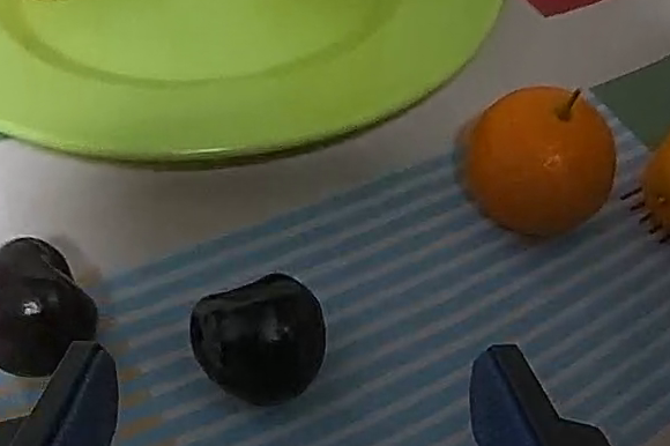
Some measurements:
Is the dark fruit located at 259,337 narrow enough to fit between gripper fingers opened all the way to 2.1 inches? yes
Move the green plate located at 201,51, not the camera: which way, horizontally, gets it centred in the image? right
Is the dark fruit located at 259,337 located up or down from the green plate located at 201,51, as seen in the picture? down
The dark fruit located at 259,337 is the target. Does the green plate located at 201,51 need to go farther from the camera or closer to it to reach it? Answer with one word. closer
